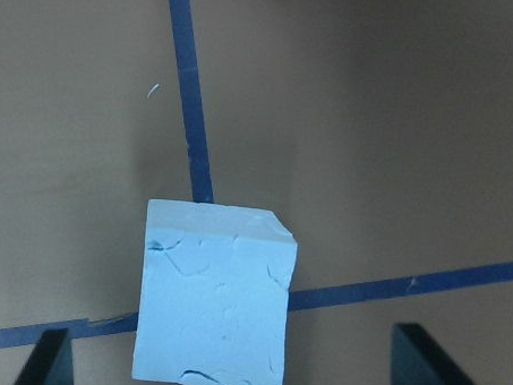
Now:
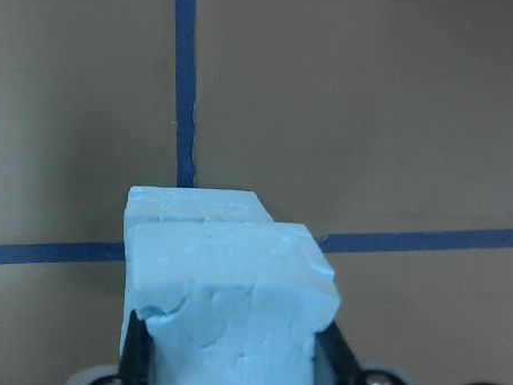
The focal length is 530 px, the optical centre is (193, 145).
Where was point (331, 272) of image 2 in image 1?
moved
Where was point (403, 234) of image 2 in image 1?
out of view
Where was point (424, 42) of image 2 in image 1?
out of view
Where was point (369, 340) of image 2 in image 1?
out of view
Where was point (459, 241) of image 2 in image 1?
out of view
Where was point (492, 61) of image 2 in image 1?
out of view
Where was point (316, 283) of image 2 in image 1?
moved
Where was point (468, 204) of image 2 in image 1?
out of view
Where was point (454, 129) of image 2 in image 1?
out of view
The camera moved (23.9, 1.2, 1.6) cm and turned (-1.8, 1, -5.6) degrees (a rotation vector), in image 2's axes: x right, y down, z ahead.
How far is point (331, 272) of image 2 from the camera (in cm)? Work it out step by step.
Same point in image 1: it moved, so can't triangulate
Depth ≈ 15.1 cm
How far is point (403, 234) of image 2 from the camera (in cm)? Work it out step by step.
Same point in image 1: out of view, so can't triangulate
Depth ≈ 26.7 cm
